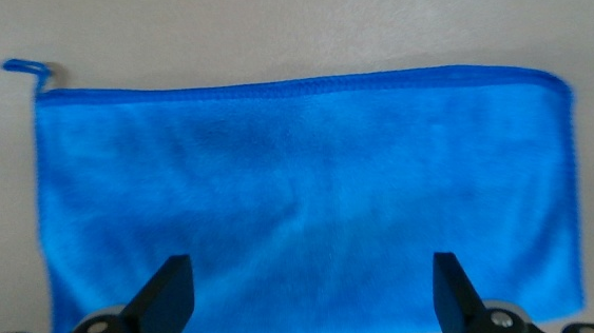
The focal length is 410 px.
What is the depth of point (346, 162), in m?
0.225
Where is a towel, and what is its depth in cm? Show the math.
Pixel: (306, 201)
Edges: (38, 224), (577, 192)
Size in pixels = √((577 - 38)² + (224 - 192)²) = 540 px
Physical size ≈ 30.2 cm
Depth = focal length · physical size / size in pixels = 410 · 30.2 / 540 = 22.9 cm
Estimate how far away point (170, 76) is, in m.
0.225
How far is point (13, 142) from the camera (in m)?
0.222
